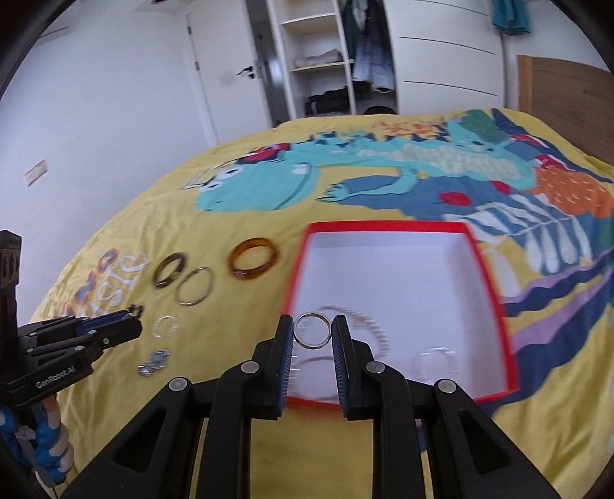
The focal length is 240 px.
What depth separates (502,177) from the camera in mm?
390

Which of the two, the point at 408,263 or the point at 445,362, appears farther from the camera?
the point at 408,263

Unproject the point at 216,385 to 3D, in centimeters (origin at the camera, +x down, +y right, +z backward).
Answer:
(4.3, -3.3, -6.9)

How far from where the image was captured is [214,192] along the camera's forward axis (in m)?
0.548

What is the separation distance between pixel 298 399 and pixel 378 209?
0.297 m

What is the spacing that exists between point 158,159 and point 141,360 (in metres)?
1.950

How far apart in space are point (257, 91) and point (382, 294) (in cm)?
183.2

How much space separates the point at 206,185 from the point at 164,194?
192 millimetres

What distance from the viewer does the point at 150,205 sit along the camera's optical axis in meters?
0.595

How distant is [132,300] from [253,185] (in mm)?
364

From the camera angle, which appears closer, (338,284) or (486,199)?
(338,284)

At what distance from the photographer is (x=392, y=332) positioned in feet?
0.700

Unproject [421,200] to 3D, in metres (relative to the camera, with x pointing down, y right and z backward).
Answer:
(-0.104, 0.184, -0.360)

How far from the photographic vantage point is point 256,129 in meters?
1.692

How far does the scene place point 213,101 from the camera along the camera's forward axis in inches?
67.40

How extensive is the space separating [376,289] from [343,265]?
52mm

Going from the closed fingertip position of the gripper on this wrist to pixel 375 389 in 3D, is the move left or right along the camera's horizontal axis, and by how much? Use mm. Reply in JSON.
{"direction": "right", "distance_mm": 21}

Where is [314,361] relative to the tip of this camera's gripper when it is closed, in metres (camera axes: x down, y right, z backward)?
(0.056, 0.000, -0.078)

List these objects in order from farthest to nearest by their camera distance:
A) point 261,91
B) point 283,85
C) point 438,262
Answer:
point 261,91
point 283,85
point 438,262

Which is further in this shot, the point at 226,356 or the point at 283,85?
the point at 283,85

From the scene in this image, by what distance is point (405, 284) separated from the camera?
0.249 meters

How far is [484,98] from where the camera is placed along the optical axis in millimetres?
886

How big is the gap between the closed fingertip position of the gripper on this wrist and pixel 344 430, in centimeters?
10.3

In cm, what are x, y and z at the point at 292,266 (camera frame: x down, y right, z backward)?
(0.6, -2.6, -30.2)

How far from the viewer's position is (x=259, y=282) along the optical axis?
29.5 cm

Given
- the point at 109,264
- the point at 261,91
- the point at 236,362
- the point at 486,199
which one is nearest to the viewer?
the point at 236,362

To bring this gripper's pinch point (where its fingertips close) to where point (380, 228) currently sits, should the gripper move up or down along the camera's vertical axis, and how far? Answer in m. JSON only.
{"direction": "up", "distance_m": 0.077}
